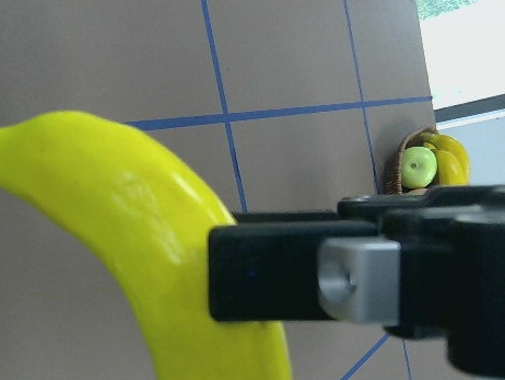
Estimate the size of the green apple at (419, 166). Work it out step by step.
Real size ≈ 7.2 cm
Edge pixels: (419, 147), (419, 187)
Apparent size = 187 − 147 = 40 px
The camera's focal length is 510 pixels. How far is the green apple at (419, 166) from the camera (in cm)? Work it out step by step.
Depth = focal length × real size ÷ apparent size = 510 × 7.2 ÷ 40 = 91.8 cm
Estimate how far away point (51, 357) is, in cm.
40.4
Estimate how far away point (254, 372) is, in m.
0.127
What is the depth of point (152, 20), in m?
0.518
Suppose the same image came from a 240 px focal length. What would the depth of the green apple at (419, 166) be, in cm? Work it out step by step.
Depth = focal length × real size ÷ apparent size = 240 × 7.2 ÷ 40 = 43.2 cm
